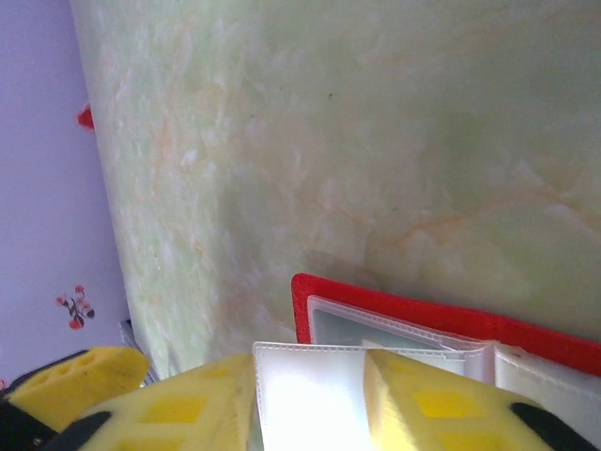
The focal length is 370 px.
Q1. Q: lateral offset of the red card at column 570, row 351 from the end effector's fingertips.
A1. right: 2.1 in

